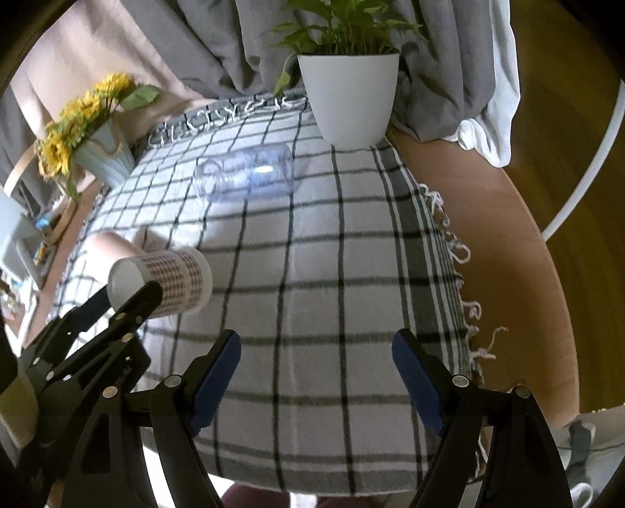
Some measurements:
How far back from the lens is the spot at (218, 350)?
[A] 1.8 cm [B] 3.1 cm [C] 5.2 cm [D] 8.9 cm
D
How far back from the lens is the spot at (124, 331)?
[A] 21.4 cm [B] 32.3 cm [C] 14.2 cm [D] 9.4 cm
D
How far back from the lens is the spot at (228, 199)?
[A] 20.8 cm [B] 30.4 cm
B
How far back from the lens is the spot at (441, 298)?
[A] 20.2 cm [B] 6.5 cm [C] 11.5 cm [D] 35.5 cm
A
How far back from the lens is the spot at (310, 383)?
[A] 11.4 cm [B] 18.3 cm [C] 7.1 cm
B
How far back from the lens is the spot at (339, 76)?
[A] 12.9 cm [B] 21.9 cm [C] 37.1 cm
B
